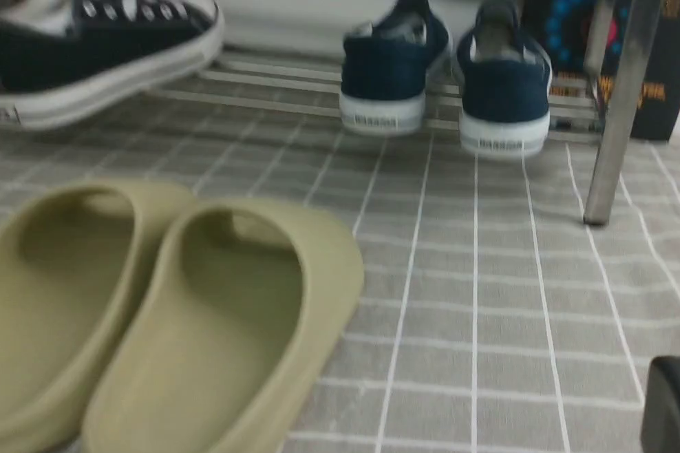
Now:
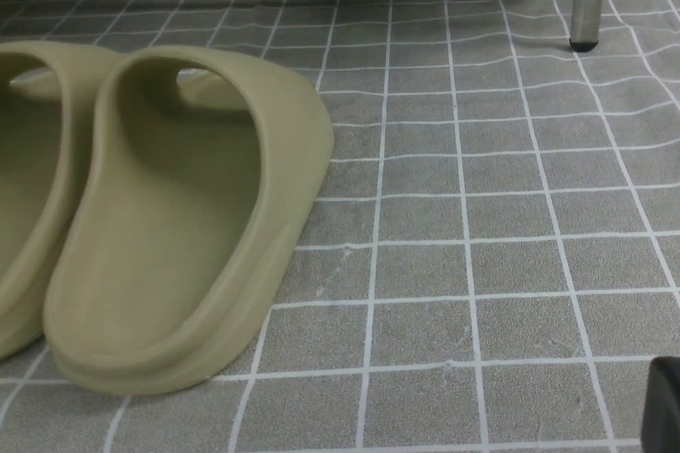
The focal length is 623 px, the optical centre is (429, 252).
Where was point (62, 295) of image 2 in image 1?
[105, 403]
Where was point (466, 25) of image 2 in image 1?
[493, 189]
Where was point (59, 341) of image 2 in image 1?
[93, 450]
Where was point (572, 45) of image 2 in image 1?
[585, 220]
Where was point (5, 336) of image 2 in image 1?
[44, 434]
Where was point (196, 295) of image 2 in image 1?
[222, 416]
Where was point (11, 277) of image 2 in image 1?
[61, 380]
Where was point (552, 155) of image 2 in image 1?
[559, 321]
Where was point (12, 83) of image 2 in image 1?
[85, 200]
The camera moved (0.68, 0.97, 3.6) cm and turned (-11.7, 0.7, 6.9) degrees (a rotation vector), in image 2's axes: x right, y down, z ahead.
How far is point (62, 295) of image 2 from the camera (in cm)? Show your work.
In image 1: (105, 403)
Lens distortion: small
Without the rotation = (105, 403) rotated by (11.7, -0.7, -6.9) degrees = (119, 311)
Parallax in x = 119 - 62 = 57 px
Pixels from centre = 119 - 429 = -310 px
Depth = (focal length * move right - pixels from centre * move ahead) / parallax = (623 * 0.68 - (-310) * 3.6) / 57 = (423.64 - (-1116)) / 57 = 1539.64 / 57 = 27.0 cm
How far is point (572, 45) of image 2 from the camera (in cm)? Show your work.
In image 1: (585, 220)
Lens distortion: small
Without the rotation = (585, 220) rotated by (11.7, -0.7, -6.9) degrees = (569, 71)
Parallax in y = 71 - 45 = 26 px
Pixels from centre = 71 - 252 = -181 px
Depth = (focal length * move down - pixels from centre * move ahead) / parallax = (623 * 0.97 - (-181) * 3.6) / 26 = (604.31 - (-651.6)) / 26 = 1255.91 / 26 = 48.3 cm
